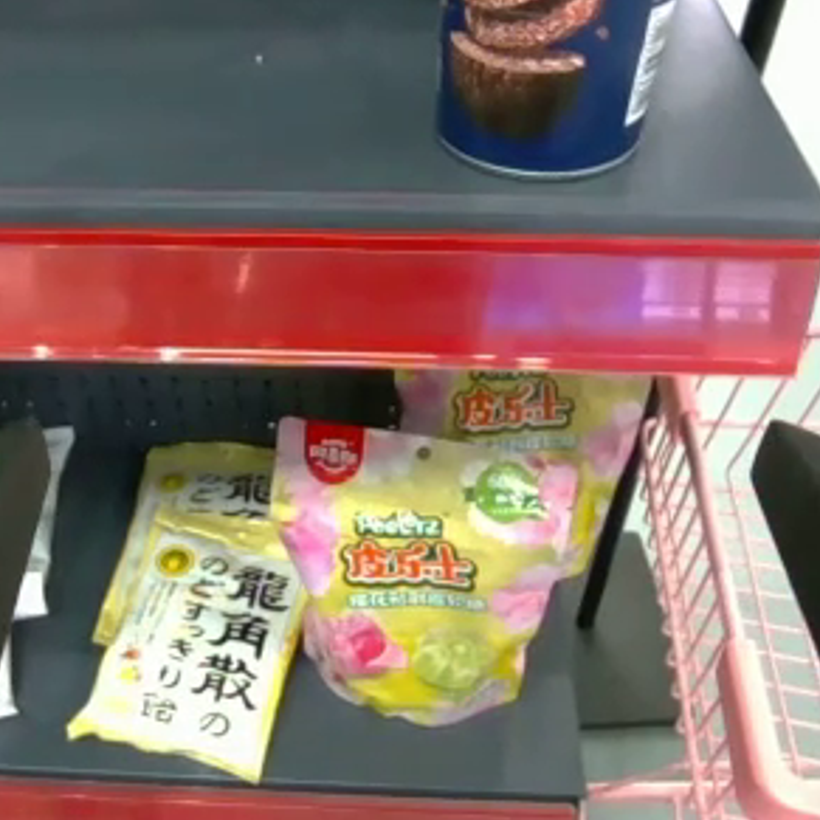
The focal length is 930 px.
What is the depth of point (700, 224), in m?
0.27
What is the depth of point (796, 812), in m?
0.36
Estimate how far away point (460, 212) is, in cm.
27.0
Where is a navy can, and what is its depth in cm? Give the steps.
Location: (550, 35)
Edges: (440, 76), (655, 76)
Apparent size = 655 - 440 = 215 px
Real size ~ 6.1 cm
Distance = focal length * real size / apparent size = 930 * 6.1 / 215 = 26.4 cm
